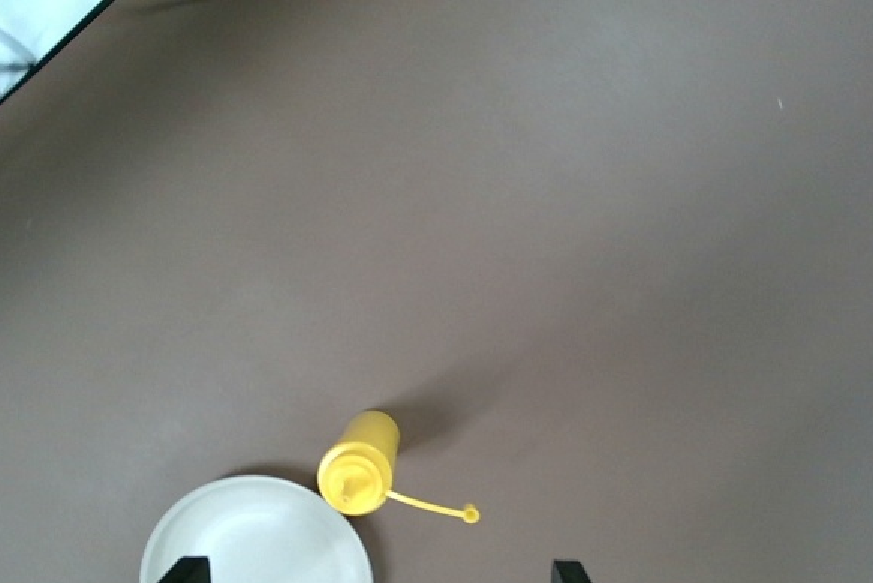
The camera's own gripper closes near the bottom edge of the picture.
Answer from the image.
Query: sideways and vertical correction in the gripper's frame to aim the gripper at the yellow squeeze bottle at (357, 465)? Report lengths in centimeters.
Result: 3.0cm to the left, then 2.8cm down
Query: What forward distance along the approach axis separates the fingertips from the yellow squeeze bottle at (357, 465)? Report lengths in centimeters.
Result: 19.7cm
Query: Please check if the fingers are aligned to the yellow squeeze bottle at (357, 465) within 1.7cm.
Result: nope
